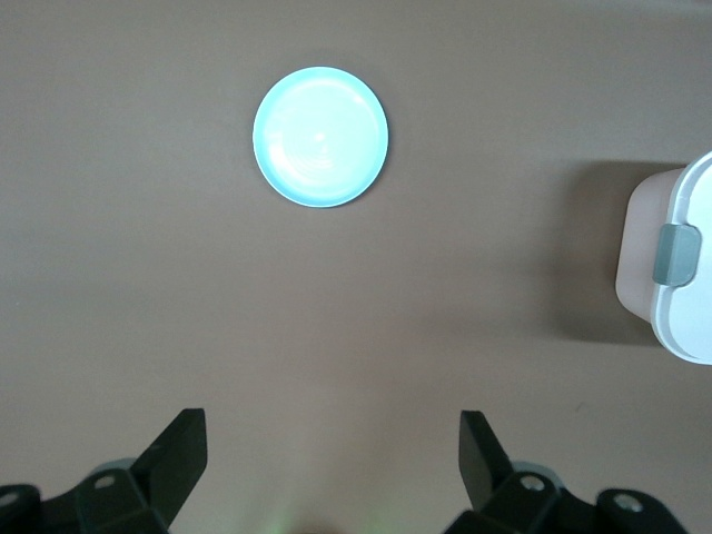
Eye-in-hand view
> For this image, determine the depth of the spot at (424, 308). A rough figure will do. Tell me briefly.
About 64 centimetres.
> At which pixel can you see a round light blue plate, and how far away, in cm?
(320, 137), 60 centimetres
